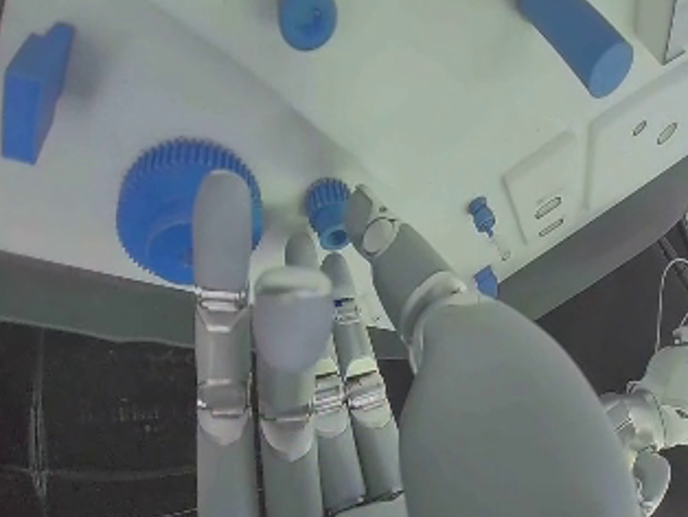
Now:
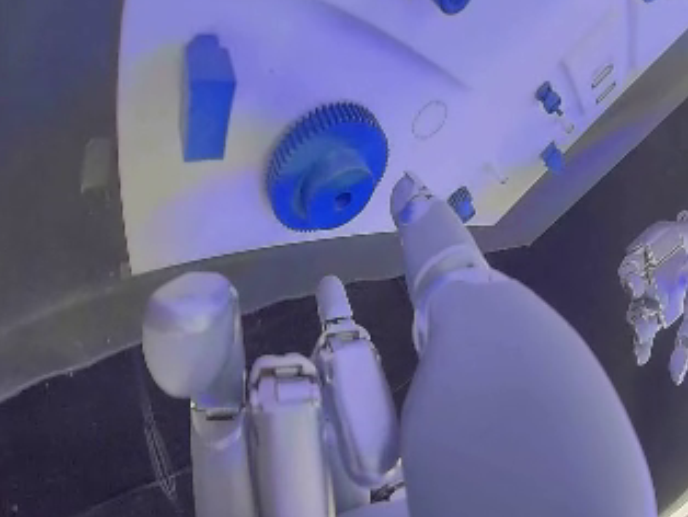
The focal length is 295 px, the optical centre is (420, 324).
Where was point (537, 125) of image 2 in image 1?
[469, 242]
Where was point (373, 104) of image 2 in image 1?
[248, 156]
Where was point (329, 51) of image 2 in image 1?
[193, 77]
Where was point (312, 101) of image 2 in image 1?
[173, 131]
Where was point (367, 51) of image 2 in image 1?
[238, 89]
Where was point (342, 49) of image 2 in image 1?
[208, 79]
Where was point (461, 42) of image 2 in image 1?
[351, 107]
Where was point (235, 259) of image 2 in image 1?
[97, 276]
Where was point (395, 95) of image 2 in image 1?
[277, 154]
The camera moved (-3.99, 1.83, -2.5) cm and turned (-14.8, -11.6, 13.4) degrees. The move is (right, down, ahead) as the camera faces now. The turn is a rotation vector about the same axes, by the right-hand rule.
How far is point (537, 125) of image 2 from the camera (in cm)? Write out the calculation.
Match in image 1: (469, 242)
Lens distortion: too large to triangulate
Depth: about 22.5 cm
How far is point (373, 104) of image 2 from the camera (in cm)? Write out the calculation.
Match in image 1: (248, 156)
Lens distortion: too large to triangulate
Depth: about 12.1 cm
